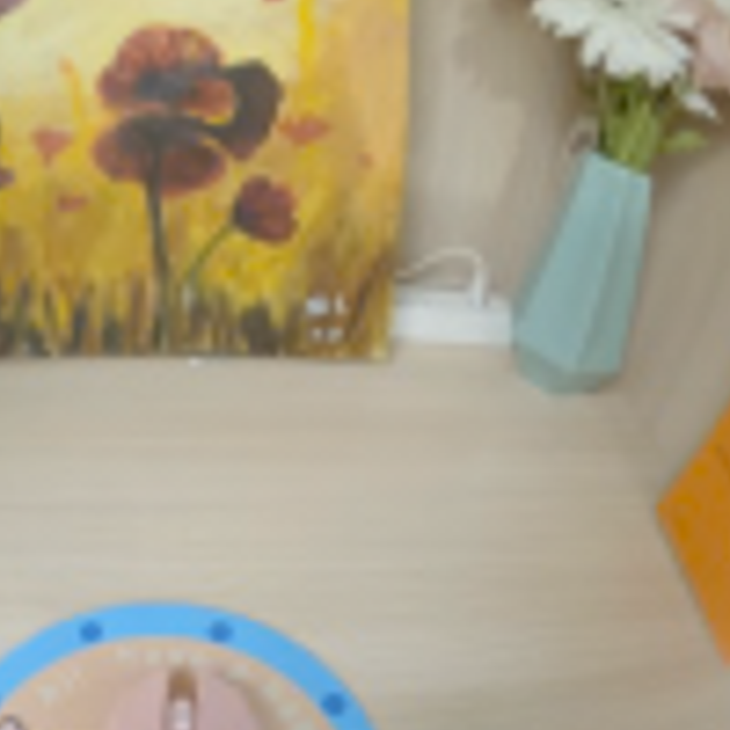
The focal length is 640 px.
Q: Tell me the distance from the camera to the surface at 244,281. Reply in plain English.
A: It's about 0.446 metres away.
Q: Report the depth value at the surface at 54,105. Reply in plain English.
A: About 0.368 metres from the camera.
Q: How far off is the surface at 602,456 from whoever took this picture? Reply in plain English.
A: The depth is 0.472 metres.
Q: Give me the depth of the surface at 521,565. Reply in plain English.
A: It's roughly 0.368 metres from the lens.
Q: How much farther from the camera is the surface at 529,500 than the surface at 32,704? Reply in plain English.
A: Around 0.181 metres, I think.
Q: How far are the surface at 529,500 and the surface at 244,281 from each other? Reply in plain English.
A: It comes to 0.245 metres.
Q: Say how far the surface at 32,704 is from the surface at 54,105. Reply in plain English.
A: Estimated: 0.367 metres.
